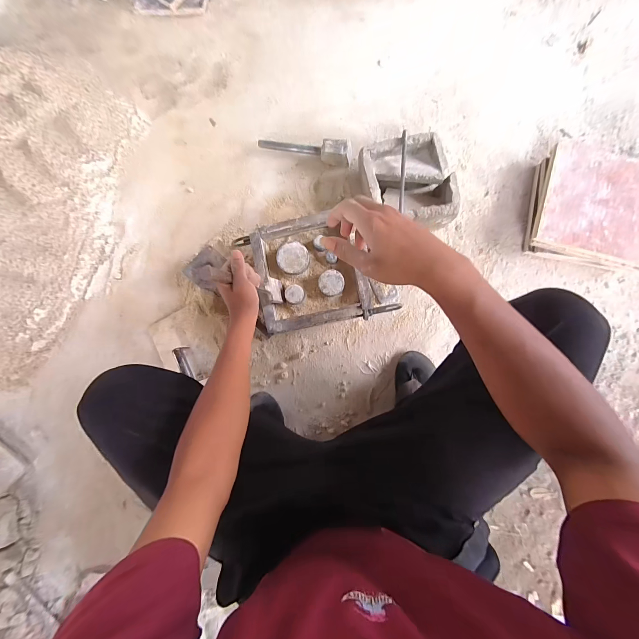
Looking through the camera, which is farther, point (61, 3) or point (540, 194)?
point (61, 3)

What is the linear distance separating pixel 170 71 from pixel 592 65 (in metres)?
1.18

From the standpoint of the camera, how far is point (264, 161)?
77.3cm

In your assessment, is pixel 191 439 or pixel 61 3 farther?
pixel 61 3

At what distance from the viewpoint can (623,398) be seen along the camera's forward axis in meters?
0.66

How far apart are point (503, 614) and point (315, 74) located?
1.08m

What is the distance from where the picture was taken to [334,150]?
707mm

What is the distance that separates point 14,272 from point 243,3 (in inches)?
40.79

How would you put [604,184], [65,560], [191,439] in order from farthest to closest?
1. [65,560]
2. [604,184]
3. [191,439]

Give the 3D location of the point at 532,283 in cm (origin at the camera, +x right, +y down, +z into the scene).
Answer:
(53.9, -9.1, 69.2)

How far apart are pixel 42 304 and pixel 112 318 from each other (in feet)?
0.64

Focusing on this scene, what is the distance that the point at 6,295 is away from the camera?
0.78 metres

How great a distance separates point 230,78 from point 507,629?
119.7 centimetres

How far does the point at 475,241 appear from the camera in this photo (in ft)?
2.34

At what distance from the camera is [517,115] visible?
715 mm

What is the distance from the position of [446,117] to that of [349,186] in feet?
1.03

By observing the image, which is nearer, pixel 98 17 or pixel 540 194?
pixel 540 194

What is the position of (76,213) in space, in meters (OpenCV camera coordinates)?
(-0.711, -0.309, 0.800)

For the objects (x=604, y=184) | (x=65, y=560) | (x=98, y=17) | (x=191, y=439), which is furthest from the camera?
(x=98, y=17)

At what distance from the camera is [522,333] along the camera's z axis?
269 millimetres

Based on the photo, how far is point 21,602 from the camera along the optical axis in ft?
2.38

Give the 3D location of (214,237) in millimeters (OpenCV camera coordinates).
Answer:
(-302, -236, 787)

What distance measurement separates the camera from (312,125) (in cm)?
76.7
